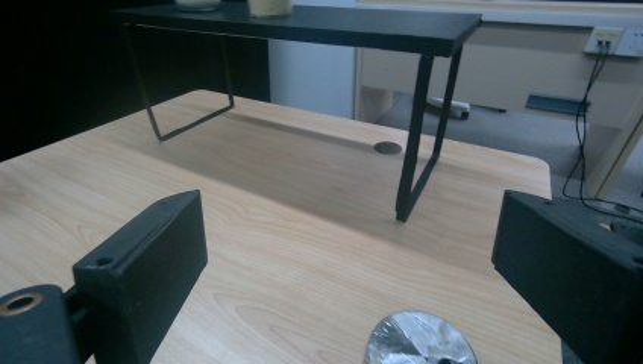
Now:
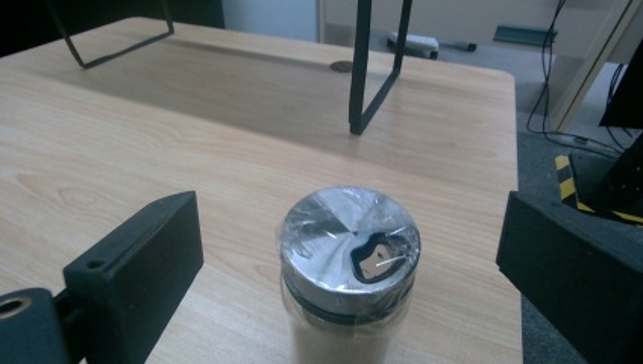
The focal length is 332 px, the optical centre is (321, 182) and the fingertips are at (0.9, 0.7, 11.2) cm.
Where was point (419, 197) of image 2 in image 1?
[462, 291]
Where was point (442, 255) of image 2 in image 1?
[486, 354]
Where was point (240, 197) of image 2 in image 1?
[300, 280]
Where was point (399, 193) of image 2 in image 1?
[444, 285]
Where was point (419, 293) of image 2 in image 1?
out of view
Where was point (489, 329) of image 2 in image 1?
out of view
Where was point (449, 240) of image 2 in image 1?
[493, 338]
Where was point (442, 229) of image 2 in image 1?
[485, 326]
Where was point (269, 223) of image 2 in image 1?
[327, 309]
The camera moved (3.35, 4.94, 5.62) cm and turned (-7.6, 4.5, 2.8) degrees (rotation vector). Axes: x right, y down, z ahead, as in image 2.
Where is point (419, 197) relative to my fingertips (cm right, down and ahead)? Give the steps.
Same point in image 1: (462, 291)
Lens distortion: small
Without the rotation = (462, 291) rotated by (7.6, -4.5, -2.8) degrees = (432, 236)
Disparity in y = 236 - 197 = 39 px
Pixels from centre = 236 - 182 = 54 px
Depth = (focal length * move down - pixels from centre * move ahead) / disparity = (332 * 4.94 - 54 * 5.62) / 39 = (1640.08 - 303.48) / 39 = 1336.6 / 39 = 34.3 cm
Right of the camera = (x - centre x) * depth / focal length = (419 - 321) * 34.3 / 332 = 10.1 cm
Down from the camera = (y - centre y) * depth / focal length = (197 - 182) * 34.3 / 332 = 1.5 cm
From the fingertips = (right, down, depth) - fingertips = (10.1, 1.5, 34.3) - (0.9, 0.7, 11.2) = (9.2, 0.8, 23.1) cm
Between the fingers? no
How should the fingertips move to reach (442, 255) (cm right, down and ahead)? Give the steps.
Same point in image 1: (486, 354)
Lens distortion: small
Without the rotation = (486, 354) rotated by (7.6, -4.5, -2.8) degrees = (453, 290)
Disparity in y = 290 - 255 = 35 px
Pixels from centre = 290 - 182 = 108 px
Depth = (focal length * move down - pixels from centre * move ahead) / disparity = (332 * 4.94 - 108 * 5.62) / 35 = (1640.08 - 606.96) / 35 = 1033.12 / 35 = 29.5 cm
Right of the camera = (x - centre x) * depth / focal length = (442 - 321) * 29.5 / 332 = 10.8 cm
Down from the camera = (y - centre y) * depth / focal length = (255 - 182) * 29.5 / 332 = 6.5 cm
From the fingertips = (right, down, depth) - fingertips = (10.8, 6.5, 29.5) - (0.9, 0.7, 11.2) = (9.9, 5.8, 18.3) cm
Between the fingers? no
